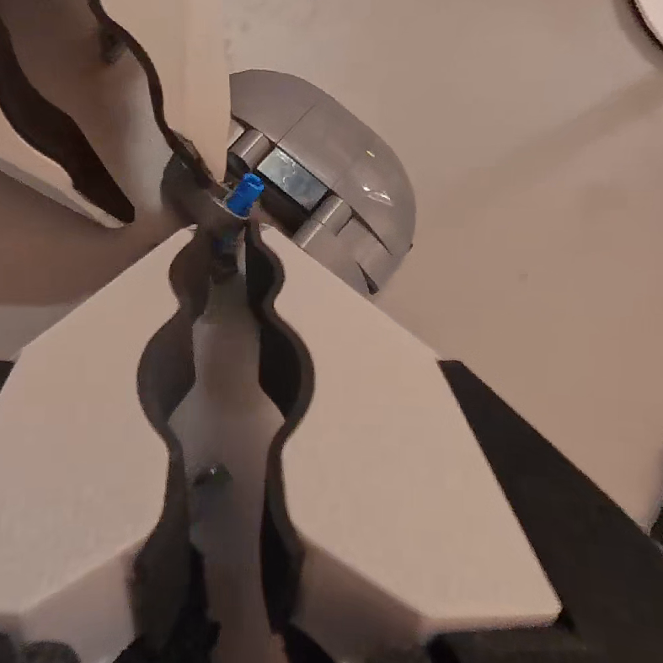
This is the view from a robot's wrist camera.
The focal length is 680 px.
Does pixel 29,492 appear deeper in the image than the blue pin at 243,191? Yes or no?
No.
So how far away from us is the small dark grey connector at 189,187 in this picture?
About 0.15 m.
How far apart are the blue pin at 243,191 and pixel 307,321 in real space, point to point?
Best guess: 0.05 m.
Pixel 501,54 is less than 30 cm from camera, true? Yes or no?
Yes.
